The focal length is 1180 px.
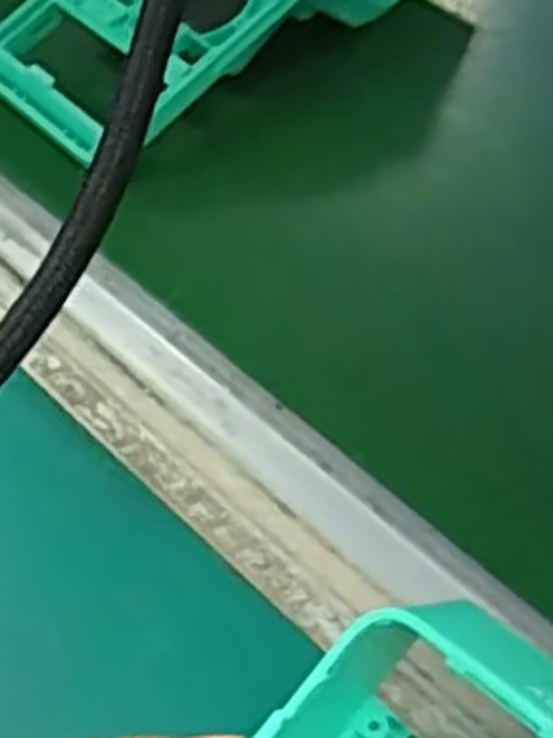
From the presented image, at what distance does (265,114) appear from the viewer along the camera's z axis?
41.4 centimetres

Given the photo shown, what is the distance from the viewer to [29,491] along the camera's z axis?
31.2 centimetres

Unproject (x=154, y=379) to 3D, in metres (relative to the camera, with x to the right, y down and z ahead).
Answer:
(-0.034, 0.003, 0.330)

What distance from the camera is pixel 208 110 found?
1.321 ft

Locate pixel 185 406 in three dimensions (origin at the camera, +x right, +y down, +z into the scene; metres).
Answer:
(-0.025, 0.010, 0.323)

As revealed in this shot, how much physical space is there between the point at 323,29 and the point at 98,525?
8.85 inches

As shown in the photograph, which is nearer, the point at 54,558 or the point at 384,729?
the point at 384,729

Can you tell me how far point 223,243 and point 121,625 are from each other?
0.16 metres

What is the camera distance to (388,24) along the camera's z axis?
441 millimetres

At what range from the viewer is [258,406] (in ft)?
1.07

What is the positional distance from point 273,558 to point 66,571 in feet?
0.17

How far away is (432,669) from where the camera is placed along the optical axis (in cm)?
27.3

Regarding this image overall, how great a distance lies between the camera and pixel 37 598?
29.2 cm

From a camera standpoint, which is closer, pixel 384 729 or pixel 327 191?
pixel 384 729

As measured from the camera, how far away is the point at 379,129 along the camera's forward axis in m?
0.41

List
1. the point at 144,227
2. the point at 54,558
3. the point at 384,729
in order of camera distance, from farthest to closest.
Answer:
the point at 144,227, the point at 54,558, the point at 384,729

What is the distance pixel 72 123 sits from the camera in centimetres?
39.8

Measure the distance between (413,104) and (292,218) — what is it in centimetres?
6.5

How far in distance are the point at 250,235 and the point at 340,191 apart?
0.113ft

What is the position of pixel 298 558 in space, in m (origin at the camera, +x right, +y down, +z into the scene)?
(0.005, 0.047, 0.291)

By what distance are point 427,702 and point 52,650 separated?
8.9cm

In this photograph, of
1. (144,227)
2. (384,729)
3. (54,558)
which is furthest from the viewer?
(144,227)
